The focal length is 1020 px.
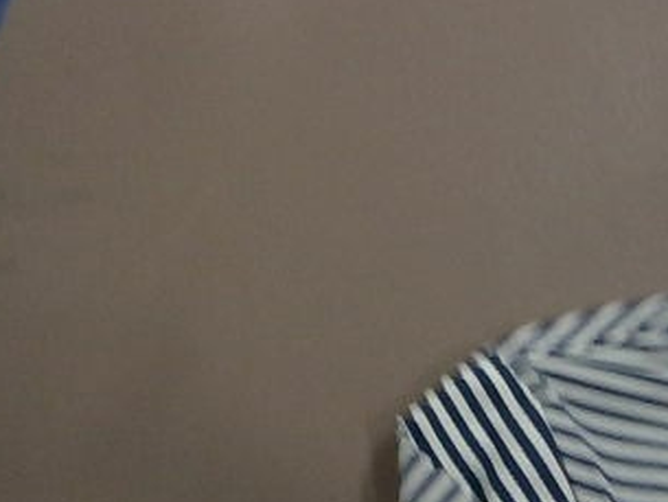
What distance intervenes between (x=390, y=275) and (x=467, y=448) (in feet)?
0.191

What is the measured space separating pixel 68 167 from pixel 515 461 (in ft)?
0.520

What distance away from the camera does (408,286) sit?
309 millimetres

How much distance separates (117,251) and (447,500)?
119 mm

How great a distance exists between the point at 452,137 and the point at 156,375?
0.126m

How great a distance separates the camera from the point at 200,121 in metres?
0.326

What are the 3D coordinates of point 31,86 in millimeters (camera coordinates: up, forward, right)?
(52, 324, -96)

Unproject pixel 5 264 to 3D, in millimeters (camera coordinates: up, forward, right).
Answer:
(-4, 295, -95)

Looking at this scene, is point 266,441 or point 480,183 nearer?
point 266,441

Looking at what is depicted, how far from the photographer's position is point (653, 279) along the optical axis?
0.322m

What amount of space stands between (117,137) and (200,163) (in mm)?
28

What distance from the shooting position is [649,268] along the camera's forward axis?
323 mm

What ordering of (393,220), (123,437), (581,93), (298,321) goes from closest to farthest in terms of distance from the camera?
1. (123,437)
2. (298,321)
3. (393,220)
4. (581,93)

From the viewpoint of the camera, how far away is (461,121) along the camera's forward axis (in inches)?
13.39

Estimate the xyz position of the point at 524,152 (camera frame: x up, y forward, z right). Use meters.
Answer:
(0.033, 0.338, 0.063)

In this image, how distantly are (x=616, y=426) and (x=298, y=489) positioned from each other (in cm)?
9.3

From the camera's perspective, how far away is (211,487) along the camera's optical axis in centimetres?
27.4

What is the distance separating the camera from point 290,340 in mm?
296

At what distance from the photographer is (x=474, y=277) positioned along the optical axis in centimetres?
31.4

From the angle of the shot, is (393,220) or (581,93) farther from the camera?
(581,93)

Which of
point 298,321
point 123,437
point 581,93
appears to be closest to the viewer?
point 123,437

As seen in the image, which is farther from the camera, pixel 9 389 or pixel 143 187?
pixel 143 187

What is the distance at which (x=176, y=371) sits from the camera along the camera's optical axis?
0.287 m
